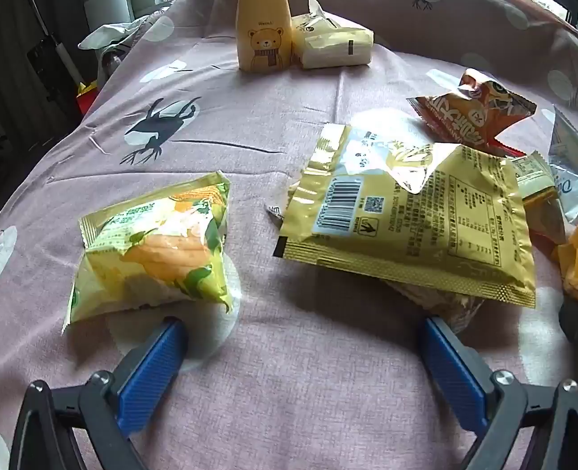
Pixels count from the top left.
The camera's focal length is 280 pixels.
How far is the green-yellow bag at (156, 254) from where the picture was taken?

approx. 3.9 in

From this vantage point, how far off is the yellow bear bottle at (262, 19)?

approx. 9.3 in

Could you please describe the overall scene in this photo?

Several shiny, colourful packets and a few other items are spread over a greyish-mauve cloth with pale dots. Two dark gripper fingers with blue pads reach in from the bottom of the view.

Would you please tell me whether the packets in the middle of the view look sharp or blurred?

Mostly sharp

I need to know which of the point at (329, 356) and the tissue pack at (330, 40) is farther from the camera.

the tissue pack at (330, 40)

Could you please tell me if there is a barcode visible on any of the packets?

Yes, a barcode is visible on the gold packet.

